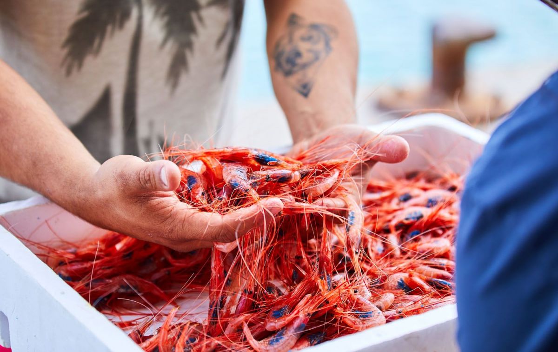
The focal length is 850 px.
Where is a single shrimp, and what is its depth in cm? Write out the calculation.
Position in the image: (216, 293)
Edge pixels: (214, 335), (217, 250)
Size in the image = √((217 − 214)² + (335 − 250)²) = 85 px
Physical size ≈ 8.0 cm
Distance from the camera = focal length × physical size / size in the image = 850 × 8.0 / 85 = 80.0 cm
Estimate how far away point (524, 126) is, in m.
0.533
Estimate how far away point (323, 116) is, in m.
1.055
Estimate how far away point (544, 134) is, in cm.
52.5
